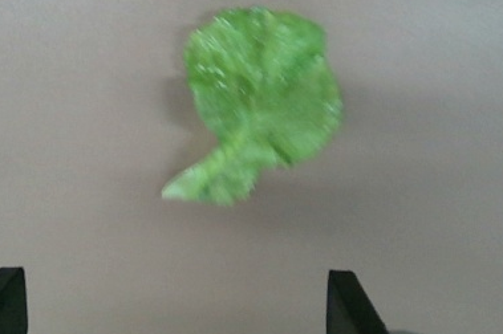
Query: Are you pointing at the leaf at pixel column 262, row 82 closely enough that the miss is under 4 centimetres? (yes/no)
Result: no
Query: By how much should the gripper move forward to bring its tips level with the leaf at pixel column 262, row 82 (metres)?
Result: 0.225
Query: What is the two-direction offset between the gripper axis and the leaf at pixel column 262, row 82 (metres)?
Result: 0.050 right / 0.059 up
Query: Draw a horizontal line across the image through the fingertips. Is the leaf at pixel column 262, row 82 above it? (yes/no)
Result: yes
